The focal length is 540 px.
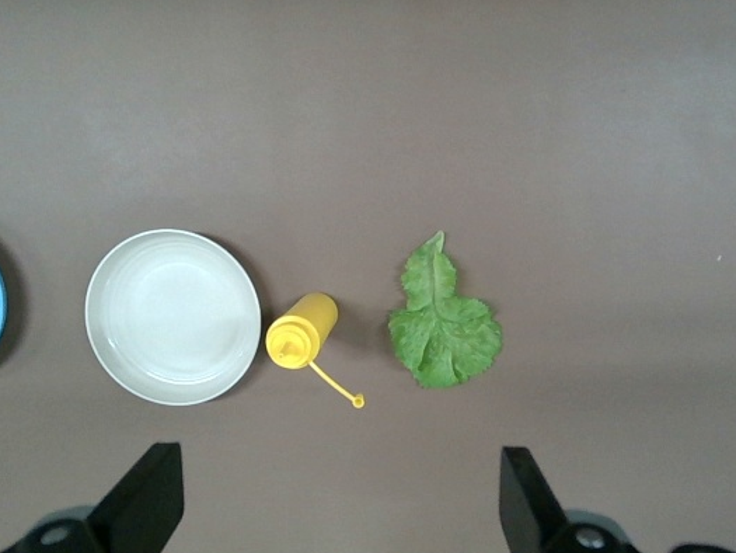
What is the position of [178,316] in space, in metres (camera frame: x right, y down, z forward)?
(-0.216, 0.045, 0.625)

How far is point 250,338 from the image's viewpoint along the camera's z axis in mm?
611

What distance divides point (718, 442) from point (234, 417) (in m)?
0.554

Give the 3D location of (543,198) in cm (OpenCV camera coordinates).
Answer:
(19.0, -8.4, 58.0)

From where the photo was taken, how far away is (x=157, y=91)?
1.952 feet

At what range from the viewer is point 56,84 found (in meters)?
0.602

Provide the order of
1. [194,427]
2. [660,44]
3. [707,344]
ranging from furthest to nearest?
[194,427], [707,344], [660,44]

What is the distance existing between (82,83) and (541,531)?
0.658 m

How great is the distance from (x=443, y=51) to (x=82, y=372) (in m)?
0.552

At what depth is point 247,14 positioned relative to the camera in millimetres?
576

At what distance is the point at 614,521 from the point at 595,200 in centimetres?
37.2

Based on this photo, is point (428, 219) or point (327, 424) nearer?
point (428, 219)

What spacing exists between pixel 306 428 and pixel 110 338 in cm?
24.7

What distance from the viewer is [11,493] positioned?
678 millimetres

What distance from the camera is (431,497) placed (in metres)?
0.638

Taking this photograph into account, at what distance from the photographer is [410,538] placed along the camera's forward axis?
647 millimetres

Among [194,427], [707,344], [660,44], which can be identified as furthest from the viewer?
[194,427]

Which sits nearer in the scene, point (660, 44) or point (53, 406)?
point (660, 44)

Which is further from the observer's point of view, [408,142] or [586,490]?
[586,490]

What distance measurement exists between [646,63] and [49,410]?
782 millimetres

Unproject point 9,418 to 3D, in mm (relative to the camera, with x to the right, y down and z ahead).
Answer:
(-432, 171, 664)

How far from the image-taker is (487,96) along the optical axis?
56.9cm

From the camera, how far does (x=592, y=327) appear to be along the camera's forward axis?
1.955ft
